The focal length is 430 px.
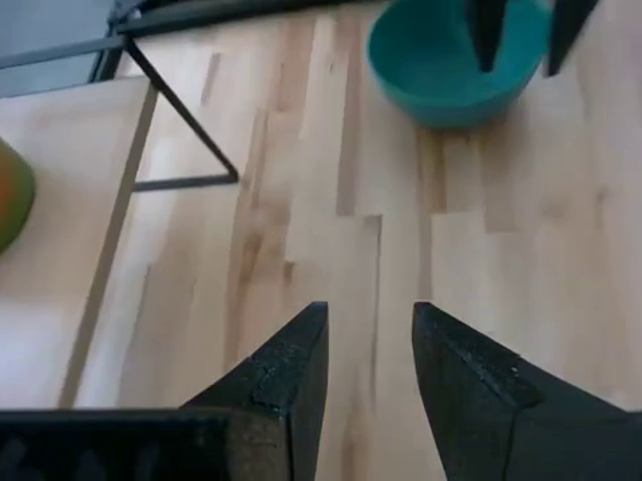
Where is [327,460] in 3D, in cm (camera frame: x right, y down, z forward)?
(0.5, 16.5, 32.2)

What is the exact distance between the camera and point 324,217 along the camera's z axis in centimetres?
40.7

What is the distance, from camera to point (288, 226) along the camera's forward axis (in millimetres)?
413

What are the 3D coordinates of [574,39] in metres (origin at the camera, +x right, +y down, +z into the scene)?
(0.139, -0.110, 0.232)

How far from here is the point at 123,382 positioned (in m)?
0.39

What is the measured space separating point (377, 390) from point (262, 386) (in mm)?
290

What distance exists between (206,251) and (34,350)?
0.624 feet

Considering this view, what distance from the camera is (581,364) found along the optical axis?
0.30m

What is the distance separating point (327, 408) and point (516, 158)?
26.9 cm

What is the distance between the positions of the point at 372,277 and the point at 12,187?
0.27 meters

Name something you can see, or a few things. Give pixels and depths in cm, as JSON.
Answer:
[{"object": "teal bowl", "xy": [448, 60], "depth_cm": 42.6}]

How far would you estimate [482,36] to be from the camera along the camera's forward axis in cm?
27.0

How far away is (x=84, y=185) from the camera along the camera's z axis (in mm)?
294

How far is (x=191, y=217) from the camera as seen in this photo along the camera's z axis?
0.45 meters

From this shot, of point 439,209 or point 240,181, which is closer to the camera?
point 439,209

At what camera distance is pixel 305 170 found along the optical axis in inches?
17.08

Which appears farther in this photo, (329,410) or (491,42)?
(329,410)

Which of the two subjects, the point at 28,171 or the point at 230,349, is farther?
the point at 230,349
